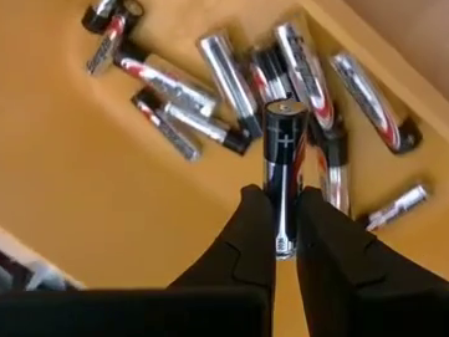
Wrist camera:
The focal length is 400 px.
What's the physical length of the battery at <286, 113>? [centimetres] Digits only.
3.9

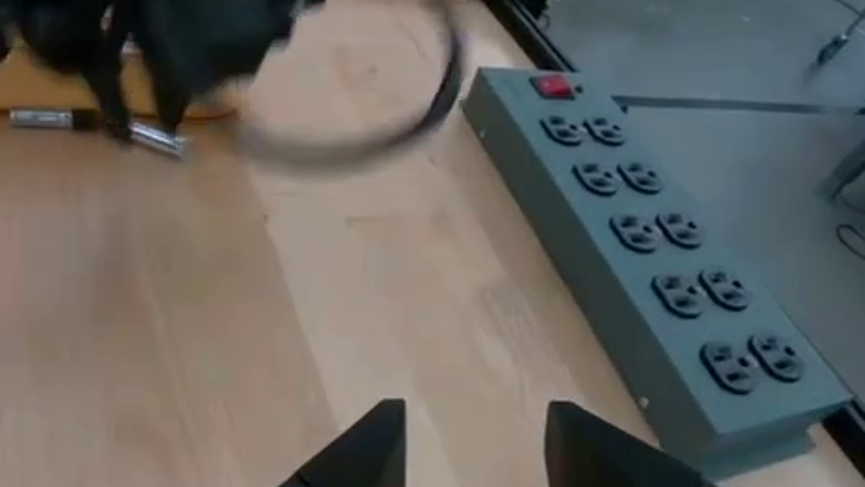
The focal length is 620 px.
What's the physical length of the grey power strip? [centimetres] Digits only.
32.6

